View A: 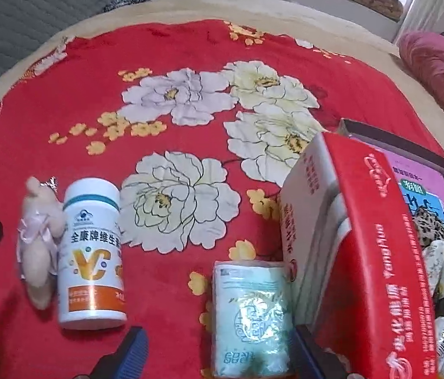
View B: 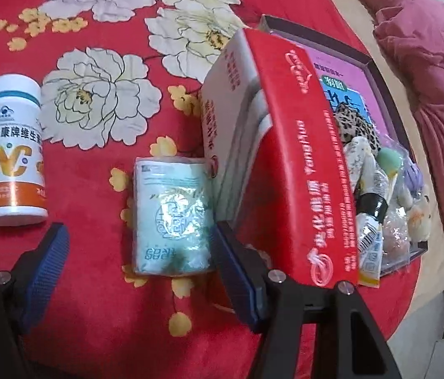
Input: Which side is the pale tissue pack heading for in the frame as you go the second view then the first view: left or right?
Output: right
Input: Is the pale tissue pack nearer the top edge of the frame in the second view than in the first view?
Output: yes
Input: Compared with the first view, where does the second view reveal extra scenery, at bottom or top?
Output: bottom
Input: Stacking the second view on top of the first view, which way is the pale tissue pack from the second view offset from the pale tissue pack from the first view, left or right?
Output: left
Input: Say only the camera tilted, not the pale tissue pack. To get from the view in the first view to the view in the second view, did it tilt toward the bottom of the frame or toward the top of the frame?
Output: toward the bottom of the frame
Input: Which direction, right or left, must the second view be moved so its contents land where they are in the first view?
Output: right
